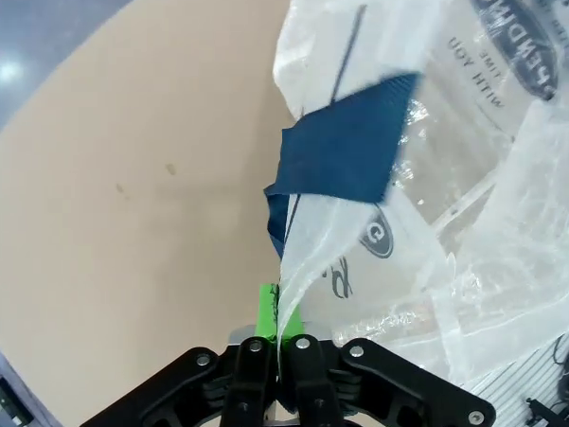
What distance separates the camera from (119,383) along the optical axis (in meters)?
0.348

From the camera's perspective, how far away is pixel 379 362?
9.7 cm

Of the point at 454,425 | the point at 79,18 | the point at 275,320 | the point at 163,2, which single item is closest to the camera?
the point at 454,425

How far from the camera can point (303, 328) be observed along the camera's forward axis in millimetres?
122

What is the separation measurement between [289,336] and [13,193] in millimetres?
397

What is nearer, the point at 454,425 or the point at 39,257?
the point at 454,425

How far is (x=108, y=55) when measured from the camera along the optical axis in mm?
317

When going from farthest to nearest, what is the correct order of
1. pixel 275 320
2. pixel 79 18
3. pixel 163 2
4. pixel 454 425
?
1. pixel 79 18
2. pixel 163 2
3. pixel 275 320
4. pixel 454 425

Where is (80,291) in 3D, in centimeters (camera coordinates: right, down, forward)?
(-23.5, 8.6, 33.8)

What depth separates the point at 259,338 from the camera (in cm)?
11.1

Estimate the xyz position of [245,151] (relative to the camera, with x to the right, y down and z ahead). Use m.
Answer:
(-0.039, -0.062, 0.336)

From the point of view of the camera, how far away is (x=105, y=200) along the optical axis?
332 mm

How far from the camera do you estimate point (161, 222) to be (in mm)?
337

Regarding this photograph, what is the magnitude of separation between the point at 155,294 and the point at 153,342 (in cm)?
5.8

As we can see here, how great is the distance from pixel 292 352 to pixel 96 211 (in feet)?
1.024

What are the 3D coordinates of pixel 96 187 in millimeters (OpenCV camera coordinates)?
(-203, -29, 330)

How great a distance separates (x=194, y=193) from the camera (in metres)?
0.337

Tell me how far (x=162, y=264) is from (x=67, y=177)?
0.485 feet

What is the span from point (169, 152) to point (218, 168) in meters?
0.053

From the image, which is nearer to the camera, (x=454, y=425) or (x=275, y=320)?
(x=454, y=425)

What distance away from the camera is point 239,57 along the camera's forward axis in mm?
327

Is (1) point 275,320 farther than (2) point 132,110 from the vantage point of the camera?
No

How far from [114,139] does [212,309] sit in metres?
0.209
